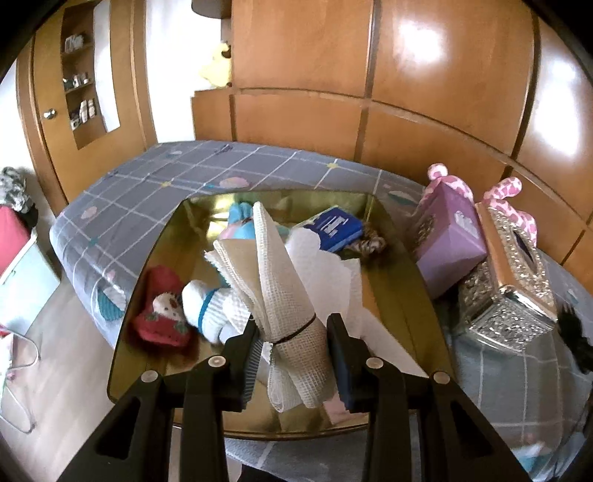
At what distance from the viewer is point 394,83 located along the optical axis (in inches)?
13.89

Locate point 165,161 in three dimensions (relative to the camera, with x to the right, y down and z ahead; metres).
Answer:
(-0.370, -0.280, 0.534)

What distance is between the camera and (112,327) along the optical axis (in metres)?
0.209

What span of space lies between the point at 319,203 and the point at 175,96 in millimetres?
1589

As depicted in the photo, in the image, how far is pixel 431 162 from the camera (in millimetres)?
435

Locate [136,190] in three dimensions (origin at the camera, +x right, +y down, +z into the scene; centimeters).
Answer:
(-36.8, -15.8, 42.0)

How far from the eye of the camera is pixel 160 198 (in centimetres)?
39.1

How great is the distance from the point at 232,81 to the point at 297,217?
0.524 m

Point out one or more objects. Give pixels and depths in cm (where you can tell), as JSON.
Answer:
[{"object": "pink spotted plush", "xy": [501, 204]}, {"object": "gold tray", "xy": [403, 267], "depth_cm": 22.9}, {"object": "purple box", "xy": [444, 241], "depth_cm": 19.1}, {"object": "silver tissue box", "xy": [511, 292]}, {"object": "white mesh cloth", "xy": [285, 281]}, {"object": "red heart toy", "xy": [159, 311], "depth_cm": 17.8}]

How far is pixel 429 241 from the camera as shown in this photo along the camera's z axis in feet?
0.701

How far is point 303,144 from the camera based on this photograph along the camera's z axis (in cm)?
56.3

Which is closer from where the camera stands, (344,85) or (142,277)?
(142,277)

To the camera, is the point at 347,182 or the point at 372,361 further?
the point at 347,182

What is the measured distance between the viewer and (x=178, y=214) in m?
0.277

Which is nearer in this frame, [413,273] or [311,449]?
[311,449]

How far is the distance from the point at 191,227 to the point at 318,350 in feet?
0.921

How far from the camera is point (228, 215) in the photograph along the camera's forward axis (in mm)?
324

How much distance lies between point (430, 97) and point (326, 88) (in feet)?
0.803
